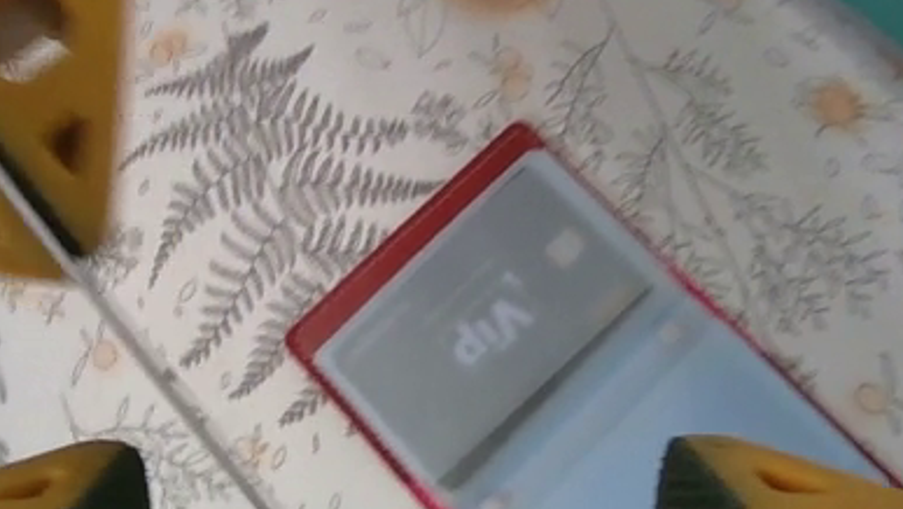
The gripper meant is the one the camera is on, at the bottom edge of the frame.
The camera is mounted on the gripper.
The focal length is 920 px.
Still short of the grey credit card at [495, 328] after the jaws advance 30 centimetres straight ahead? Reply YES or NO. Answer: NO
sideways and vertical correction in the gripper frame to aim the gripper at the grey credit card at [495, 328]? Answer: You'd move 2.8 centimetres right and 9.8 centimetres down.
